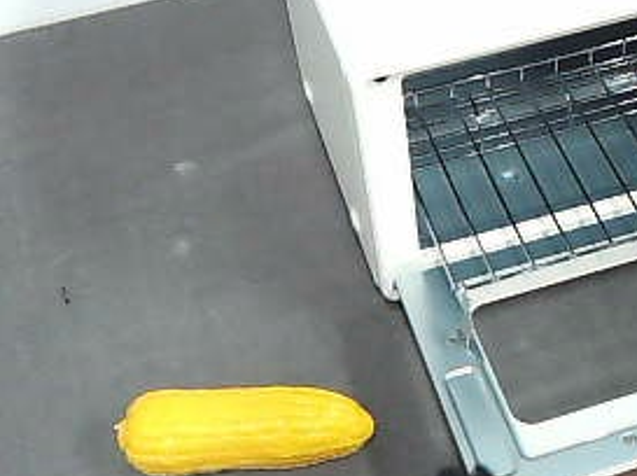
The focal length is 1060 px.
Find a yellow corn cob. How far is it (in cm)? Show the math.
Location: (178, 432)
Edges: (115, 435), (372, 426)
Apparent span = √((372 - 115)² + (435 - 426)²) = 257 px
Physical span ≈ 13.7 cm
Depth = focal length × physical span / apparent span = 1060 × 13.7 / 257 = 56.5 cm
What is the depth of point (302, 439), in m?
0.571
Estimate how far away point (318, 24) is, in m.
0.548
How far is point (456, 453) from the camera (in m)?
0.595
